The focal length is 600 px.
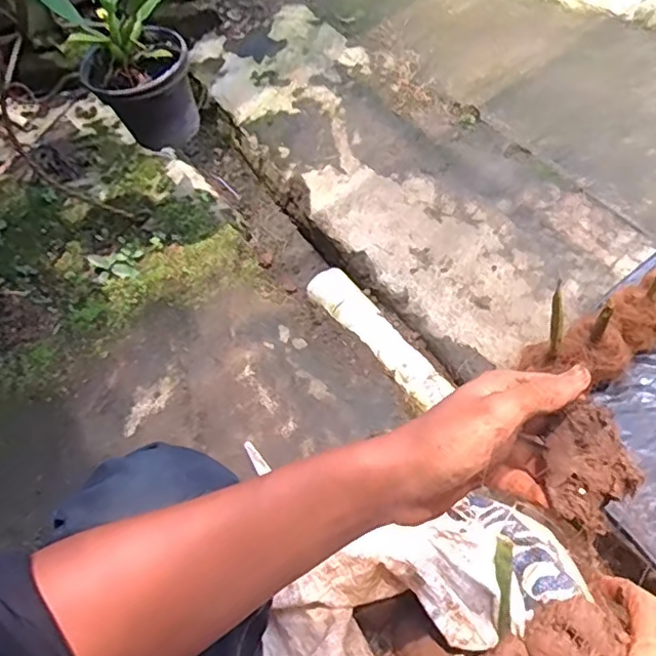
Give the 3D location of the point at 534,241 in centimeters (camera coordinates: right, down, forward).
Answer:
(38.3, -16.0, 108.6)

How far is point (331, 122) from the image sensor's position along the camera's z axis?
4.510 feet

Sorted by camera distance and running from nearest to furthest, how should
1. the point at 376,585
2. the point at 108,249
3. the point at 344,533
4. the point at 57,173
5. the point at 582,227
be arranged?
the point at 344,533 < the point at 376,585 < the point at 582,227 < the point at 108,249 < the point at 57,173

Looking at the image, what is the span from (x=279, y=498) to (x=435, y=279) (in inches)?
31.91

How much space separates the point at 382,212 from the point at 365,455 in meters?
0.922

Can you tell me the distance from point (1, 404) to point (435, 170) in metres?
0.894

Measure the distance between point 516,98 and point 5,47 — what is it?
1.215 metres

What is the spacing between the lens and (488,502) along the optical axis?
762 millimetres

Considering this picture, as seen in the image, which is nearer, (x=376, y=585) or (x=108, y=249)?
(x=376, y=585)

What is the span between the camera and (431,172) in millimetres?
1241

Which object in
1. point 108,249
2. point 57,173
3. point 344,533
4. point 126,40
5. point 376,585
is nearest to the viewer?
point 344,533

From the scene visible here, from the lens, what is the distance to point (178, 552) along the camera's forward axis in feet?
1.082

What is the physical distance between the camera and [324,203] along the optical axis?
4.057 ft

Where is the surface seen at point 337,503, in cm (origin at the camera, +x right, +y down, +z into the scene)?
(0.6, 9.6, 32.7)

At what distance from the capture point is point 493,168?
121.1cm

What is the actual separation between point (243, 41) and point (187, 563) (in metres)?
1.525

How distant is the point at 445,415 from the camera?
0.326 meters

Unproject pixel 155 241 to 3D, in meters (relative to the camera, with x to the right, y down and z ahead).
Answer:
(-0.329, -0.166, 1.227)

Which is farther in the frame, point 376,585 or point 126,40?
point 126,40

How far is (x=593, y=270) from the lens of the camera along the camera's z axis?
1.032 metres

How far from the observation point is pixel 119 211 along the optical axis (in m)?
1.300

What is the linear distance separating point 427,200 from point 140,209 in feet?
1.892

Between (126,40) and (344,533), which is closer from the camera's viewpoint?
(344,533)
